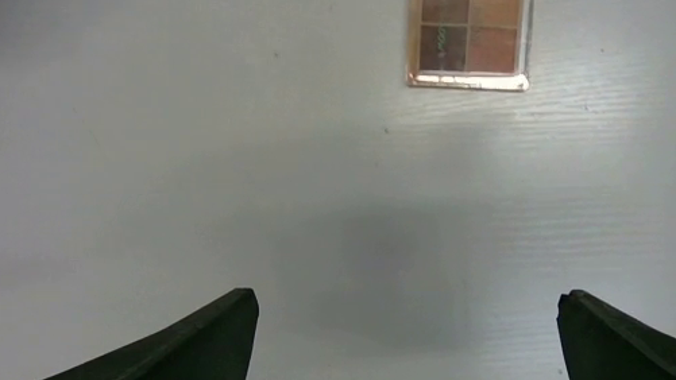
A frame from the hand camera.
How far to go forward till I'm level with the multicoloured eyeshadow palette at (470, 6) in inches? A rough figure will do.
roughly 8 inches

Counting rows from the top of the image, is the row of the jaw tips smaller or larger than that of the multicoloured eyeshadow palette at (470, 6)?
larger

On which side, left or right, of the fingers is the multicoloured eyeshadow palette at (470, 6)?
right

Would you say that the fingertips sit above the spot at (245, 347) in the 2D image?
yes

